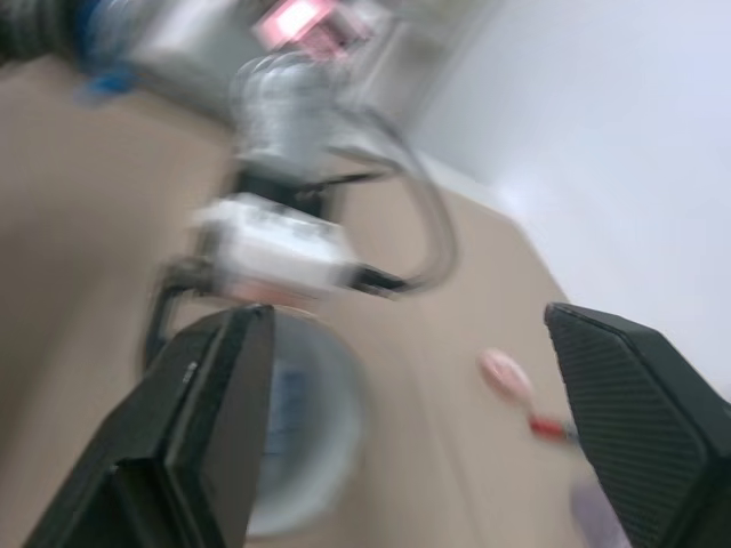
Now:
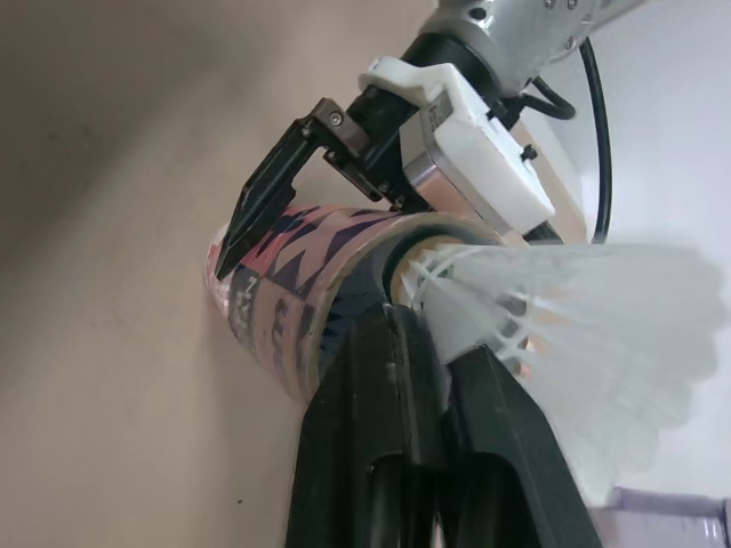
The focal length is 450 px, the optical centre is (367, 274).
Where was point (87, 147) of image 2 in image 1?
[19, 347]
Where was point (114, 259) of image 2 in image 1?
[67, 432]
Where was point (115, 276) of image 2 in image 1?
[71, 447]
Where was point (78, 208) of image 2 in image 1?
[22, 401]
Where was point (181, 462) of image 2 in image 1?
out of view
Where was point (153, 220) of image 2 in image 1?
[96, 385]
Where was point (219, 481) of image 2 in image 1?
out of view
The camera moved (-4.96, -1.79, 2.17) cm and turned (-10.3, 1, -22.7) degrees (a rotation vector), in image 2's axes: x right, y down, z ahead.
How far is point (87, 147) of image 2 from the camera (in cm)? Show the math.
Same point in image 1: (19, 347)
Lens distortion: small
Without the rotation = (19, 347) rotated by (10.3, -1, 22.7) degrees = (16, 123)
Disparity in x = 16 - 87 = -71 px
Pixels from centre = 16 - 367 = -351 px
Depth = (focal length * move right - pixels from centre * move ahead) / disparity = (450 * (-4.96) - (-351) * 2.17) / (-71) = (-2232 - (-761.67)) / (-71) = -1470.33 / (-71) = 20.7 cm
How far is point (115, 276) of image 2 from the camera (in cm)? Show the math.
Same point in image 1: (71, 447)
Lens distortion: small
Without the rotation = (71, 447) rotated by (10.3, -1, 22.7) degrees = (40, 238)
Disparity in x = 40 - 115 = -75 px
Pixels from centre = 40 - 367 = -327 px
Depth = (focal length * move right - pixels from centre * move ahead) / disparity = (450 * (-4.96) - (-327) * 2.17) / (-75) = (-2232 - (-709.59)) / (-75) = -1522.41 / (-75) = 20.3 cm
